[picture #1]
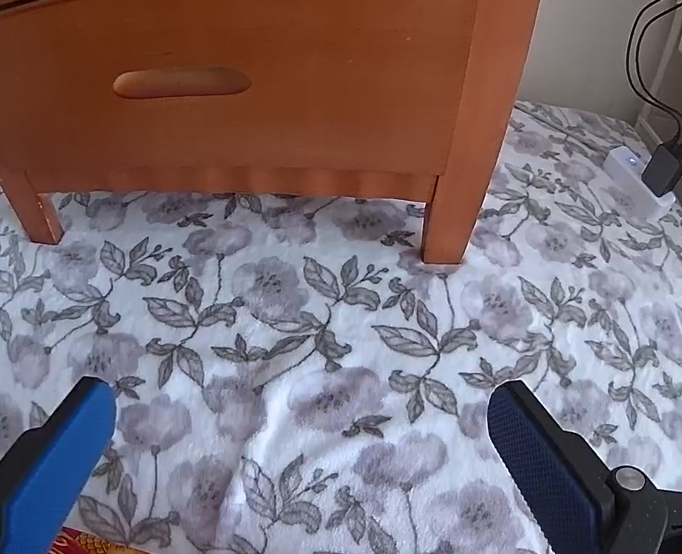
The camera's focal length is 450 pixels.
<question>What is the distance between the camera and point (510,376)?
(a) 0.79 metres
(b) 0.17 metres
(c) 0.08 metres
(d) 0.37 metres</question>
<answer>d</answer>
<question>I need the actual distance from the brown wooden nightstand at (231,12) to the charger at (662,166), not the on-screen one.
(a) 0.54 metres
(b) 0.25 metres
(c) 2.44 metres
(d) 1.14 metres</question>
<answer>a</answer>
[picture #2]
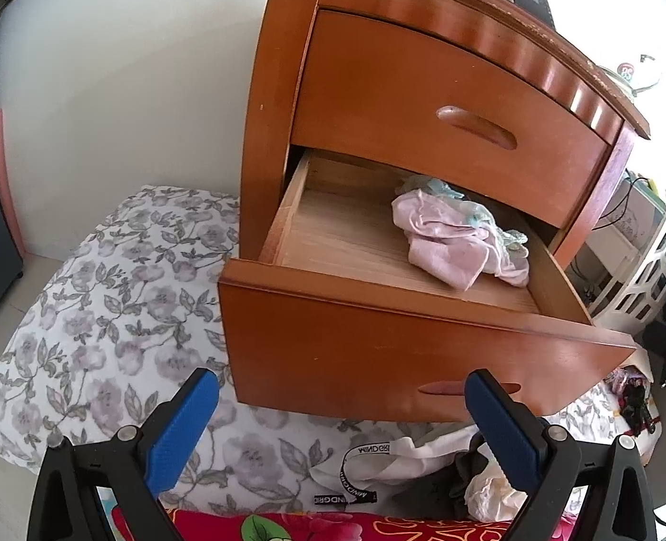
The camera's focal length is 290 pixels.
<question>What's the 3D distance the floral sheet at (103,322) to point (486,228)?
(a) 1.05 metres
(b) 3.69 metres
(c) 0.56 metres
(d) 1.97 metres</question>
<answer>c</answer>
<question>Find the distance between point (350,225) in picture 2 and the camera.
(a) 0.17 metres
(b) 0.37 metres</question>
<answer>b</answer>
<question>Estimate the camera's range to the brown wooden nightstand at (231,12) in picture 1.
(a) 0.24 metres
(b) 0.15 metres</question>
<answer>a</answer>
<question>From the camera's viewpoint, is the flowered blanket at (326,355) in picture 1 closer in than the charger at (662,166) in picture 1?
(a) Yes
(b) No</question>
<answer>a</answer>
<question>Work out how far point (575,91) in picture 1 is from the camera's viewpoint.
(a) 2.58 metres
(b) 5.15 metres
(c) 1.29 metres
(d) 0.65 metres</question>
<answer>d</answer>
